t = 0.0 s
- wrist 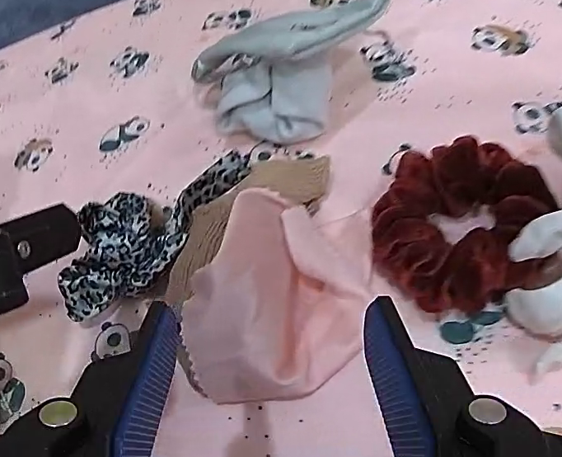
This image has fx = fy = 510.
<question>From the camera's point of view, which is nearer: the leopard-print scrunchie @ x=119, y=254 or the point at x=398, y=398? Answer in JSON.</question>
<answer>{"estimate": "point at x=398, y=398"}</answer>
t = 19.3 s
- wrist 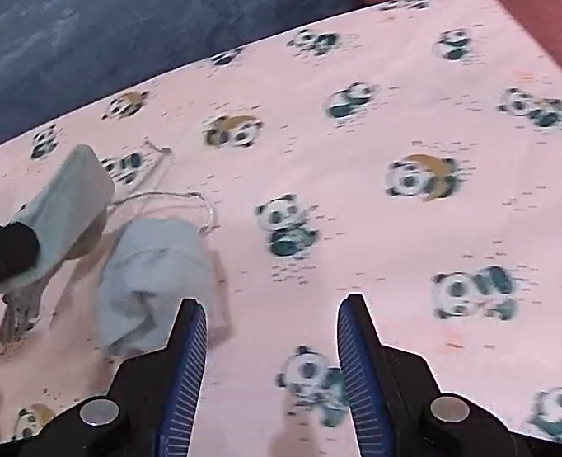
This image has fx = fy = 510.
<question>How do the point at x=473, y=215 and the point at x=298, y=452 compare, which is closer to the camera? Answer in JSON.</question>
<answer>{"estimate": "point at x=298, y=452"}</answer>
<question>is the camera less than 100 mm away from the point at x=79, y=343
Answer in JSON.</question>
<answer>{"estimate": false}</answer>
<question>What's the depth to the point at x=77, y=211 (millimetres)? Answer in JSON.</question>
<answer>{"estimate_mm": 205}</answer>
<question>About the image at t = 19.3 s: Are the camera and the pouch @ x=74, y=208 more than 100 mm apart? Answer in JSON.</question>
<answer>{"estimate": true}</answer>
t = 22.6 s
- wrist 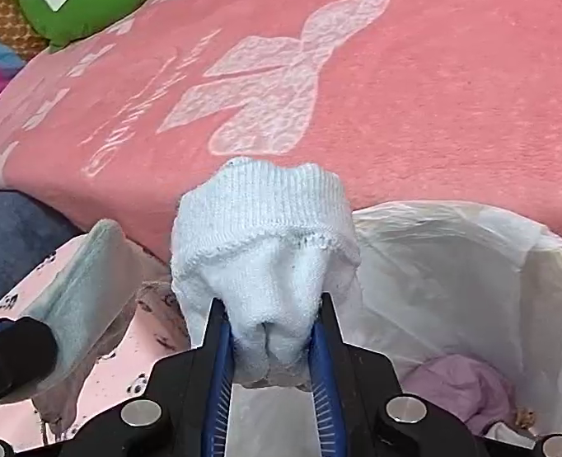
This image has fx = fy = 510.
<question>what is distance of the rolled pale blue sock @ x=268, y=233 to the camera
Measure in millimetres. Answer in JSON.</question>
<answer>{"estimate_mm": 111}</answer>
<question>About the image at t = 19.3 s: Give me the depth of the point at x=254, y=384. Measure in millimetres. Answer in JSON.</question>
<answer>{"estimate_mm": 206}</answer>
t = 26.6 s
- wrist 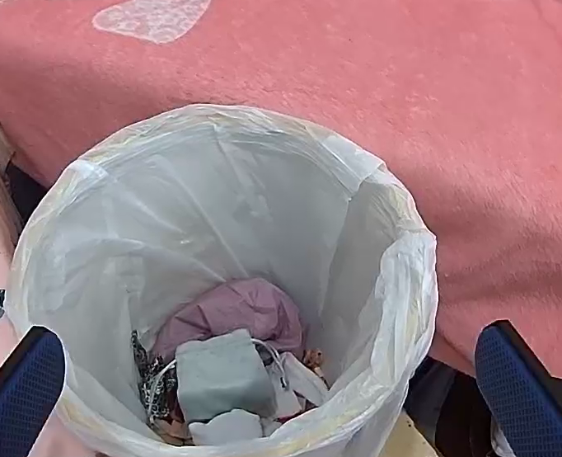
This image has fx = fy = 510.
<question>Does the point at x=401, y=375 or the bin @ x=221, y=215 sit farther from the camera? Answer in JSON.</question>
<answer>{"estimate": "bin @ x=221, y=215"}</answer>
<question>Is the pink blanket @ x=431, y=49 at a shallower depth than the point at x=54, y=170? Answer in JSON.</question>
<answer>{"estimate": true}</answer>
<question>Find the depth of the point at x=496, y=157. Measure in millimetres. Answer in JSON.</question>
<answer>{"estimate_mm": 317}</answer>
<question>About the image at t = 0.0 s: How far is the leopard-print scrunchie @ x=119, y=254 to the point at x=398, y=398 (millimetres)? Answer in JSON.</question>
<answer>{"estimate_mm": 154}</answer>
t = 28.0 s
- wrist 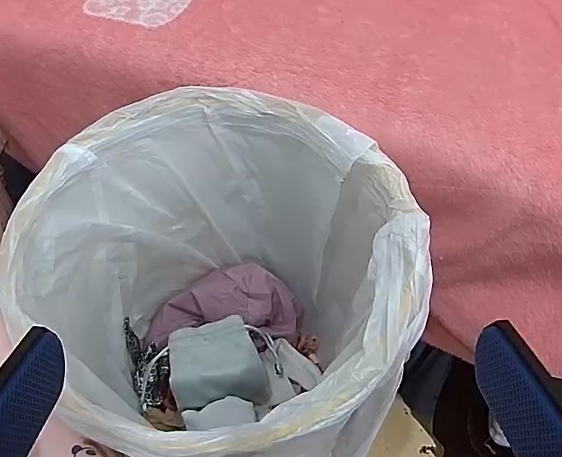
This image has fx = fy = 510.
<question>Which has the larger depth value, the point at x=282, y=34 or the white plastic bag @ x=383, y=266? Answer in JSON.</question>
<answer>{"estimate": "point at x=282, y=34"}</answer>
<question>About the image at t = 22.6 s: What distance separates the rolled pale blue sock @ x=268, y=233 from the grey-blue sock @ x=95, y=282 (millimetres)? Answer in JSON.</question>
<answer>{"estimate_mm": 74}</answer>
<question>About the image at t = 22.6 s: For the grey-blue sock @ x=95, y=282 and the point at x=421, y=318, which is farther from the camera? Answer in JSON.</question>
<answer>{"estimate": "point at x=421, y=318"}</answer>
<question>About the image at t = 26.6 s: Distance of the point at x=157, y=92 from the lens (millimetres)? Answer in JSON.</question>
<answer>{"estimate_mm": 393}</answer>
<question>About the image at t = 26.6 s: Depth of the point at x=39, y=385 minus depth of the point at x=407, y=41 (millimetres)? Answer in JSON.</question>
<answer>{"estimate_mm": -312}</answer>
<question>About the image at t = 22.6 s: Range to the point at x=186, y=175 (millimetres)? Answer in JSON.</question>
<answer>{"estimate_mm": 472}</answer>
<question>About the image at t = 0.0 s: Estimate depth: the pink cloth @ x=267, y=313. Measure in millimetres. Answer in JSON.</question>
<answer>{"estimate_mm": 181}</answer>
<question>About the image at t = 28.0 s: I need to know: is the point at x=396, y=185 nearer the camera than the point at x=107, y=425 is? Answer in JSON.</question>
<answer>{"estimate": false}</answer>
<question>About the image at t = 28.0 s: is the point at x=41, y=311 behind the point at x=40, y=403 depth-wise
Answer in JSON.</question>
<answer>{"estimate": true}</answer>
